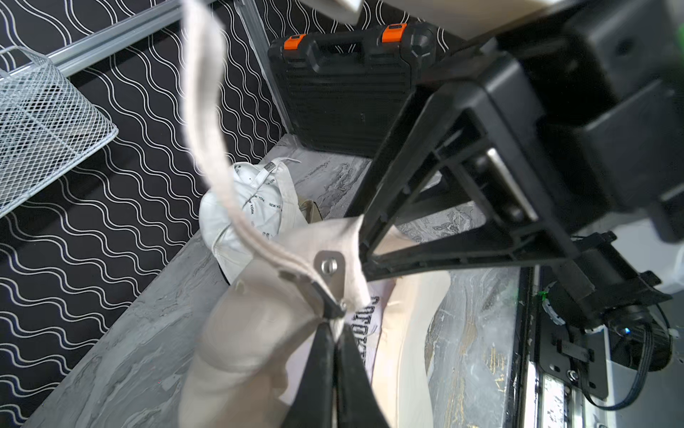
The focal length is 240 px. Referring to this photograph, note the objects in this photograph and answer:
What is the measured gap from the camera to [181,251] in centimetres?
60.2

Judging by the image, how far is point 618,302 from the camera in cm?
26.0

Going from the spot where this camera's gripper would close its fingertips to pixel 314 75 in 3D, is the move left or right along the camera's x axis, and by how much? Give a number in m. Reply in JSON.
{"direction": "left", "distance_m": 0.051}

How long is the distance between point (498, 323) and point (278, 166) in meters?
0.461

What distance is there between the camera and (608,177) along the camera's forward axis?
2.67 inches

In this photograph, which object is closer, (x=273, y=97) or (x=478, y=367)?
(x=478, y=367)

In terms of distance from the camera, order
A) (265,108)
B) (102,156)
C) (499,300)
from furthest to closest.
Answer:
1. (265,108)
2. (102,156)
3. (499,300)

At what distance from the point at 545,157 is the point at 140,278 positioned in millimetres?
743

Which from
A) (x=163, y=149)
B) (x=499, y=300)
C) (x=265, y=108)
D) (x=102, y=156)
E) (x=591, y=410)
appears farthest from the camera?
(x=265, y=108)

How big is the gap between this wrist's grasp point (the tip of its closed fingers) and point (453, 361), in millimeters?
357

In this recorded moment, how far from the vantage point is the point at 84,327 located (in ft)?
1.620

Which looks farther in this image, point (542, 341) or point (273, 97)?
point (273, 97)

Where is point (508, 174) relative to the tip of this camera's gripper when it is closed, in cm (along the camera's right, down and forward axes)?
(5.6, -5.9, -1.7)

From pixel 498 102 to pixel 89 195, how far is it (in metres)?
0.652

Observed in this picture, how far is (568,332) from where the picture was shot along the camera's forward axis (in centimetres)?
33.7

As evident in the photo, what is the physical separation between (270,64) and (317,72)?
0.414ft

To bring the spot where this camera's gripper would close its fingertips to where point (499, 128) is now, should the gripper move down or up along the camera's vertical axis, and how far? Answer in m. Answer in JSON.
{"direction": "up", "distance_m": 0.072}

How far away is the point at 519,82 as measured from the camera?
0.243 feet

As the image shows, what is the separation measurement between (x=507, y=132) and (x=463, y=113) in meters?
0.015

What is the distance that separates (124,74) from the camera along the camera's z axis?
0.465 m

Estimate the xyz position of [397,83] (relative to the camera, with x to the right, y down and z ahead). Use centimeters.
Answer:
(11.9, -22.0, 47.5)

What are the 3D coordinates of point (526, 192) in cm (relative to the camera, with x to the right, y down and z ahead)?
(6.1, -0.3, 7.7)

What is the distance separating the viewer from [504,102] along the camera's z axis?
0.074 m

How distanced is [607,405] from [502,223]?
41.1cm

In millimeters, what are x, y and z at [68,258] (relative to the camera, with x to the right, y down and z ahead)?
(-511, 100, 455)

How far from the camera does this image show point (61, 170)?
0.329 meters
